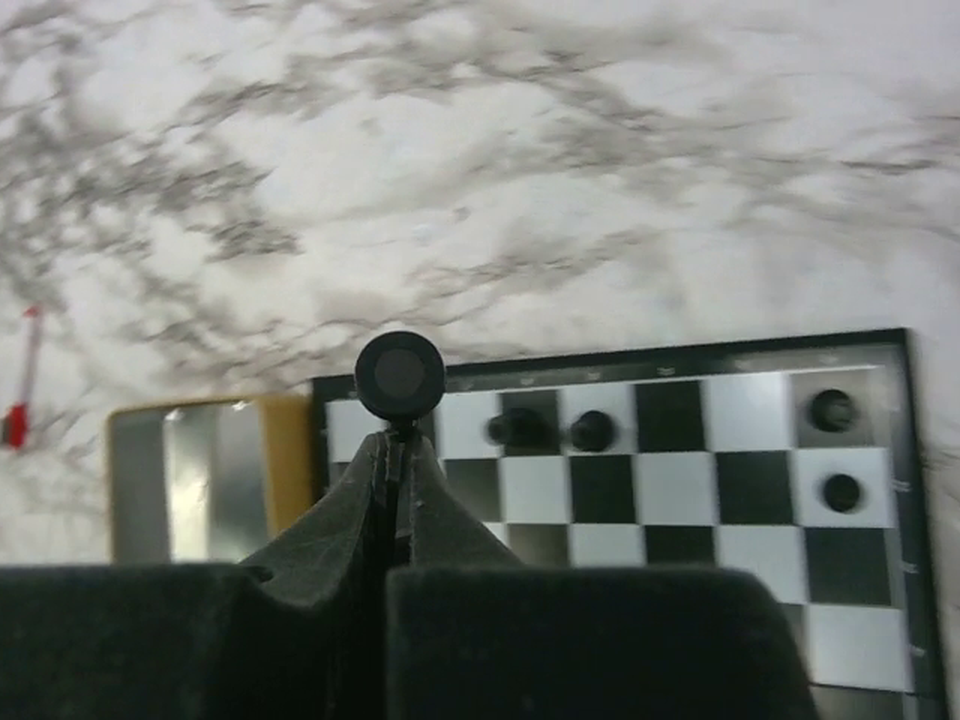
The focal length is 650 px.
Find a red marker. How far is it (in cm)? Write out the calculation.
Position in the image: (14, 423)
Endpoints: (11, 447), (30, 308)
Apparent span = √((30 - 11)² + (447 - 308)²) = 140 px
True span ≈ 10.4 cm
Depth = focal length × true span / apparent span = 650 × 10.4 / 140 = 48.3 cm
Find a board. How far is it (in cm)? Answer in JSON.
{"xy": [734, 464], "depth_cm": 27.7}
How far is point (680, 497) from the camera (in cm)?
28.6
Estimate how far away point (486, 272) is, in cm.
34.3
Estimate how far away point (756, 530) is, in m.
0.273
